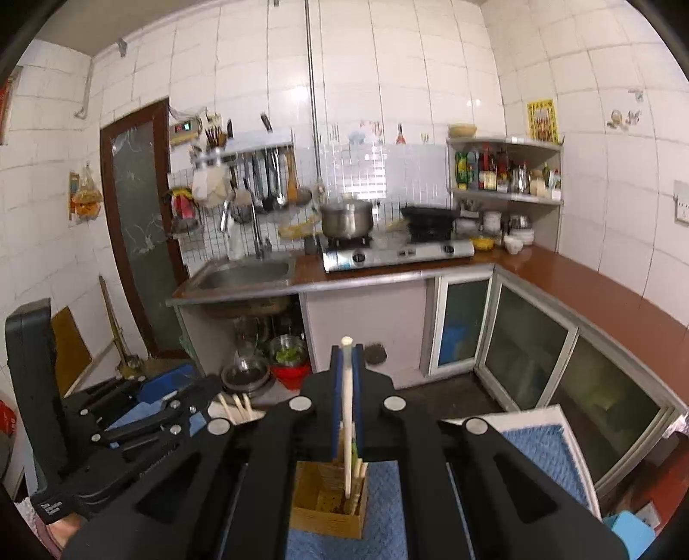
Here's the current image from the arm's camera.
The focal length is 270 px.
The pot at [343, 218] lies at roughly 115 cm from the camera.
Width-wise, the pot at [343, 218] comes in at 24 cm.
